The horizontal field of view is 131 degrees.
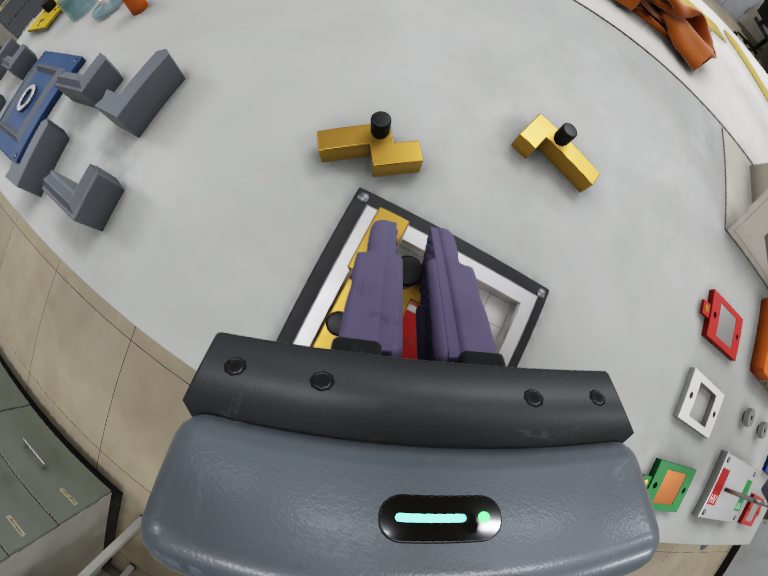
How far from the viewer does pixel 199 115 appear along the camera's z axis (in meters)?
0.24

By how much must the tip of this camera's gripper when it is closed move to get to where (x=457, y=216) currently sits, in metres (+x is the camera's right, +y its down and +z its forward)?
(0.043, -0.035, 0.086)

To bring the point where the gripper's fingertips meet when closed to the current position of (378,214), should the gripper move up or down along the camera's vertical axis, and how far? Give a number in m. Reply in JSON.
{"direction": "up", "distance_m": 0.020}

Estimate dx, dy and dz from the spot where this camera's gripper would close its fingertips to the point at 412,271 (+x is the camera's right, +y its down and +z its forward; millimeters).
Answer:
(1, 10, -7)

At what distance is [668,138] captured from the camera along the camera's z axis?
264 millimetres

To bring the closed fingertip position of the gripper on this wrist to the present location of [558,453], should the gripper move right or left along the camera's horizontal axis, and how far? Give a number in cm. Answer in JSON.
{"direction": "right", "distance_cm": 2.2}

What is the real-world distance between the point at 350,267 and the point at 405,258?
0.03m

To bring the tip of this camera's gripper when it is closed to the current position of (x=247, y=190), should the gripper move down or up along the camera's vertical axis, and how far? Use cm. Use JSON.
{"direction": "up", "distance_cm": 5.7}

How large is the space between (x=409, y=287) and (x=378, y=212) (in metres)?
0.04

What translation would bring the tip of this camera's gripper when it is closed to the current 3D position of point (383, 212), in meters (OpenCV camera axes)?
(-0.011, -0.021, 0.014)

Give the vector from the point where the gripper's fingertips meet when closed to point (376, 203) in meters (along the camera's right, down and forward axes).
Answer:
(-0.016, -0.042, 0.076)

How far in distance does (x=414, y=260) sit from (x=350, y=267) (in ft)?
0.11

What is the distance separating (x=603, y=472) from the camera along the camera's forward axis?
0.156ft

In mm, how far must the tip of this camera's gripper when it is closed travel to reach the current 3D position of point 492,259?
100

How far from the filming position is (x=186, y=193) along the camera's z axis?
23.0 cm

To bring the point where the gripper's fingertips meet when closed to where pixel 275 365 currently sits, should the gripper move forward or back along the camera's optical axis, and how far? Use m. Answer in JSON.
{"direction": "back", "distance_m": 0.090}

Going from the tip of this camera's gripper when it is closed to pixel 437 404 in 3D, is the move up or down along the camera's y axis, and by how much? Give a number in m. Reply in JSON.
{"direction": "down", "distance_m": 0.039}

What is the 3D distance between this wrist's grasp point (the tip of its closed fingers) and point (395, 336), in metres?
0.07

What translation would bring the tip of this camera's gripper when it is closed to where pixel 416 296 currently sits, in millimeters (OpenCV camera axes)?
(5, 21, 11)

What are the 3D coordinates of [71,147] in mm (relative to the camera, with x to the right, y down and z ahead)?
(-337, -151, 227)
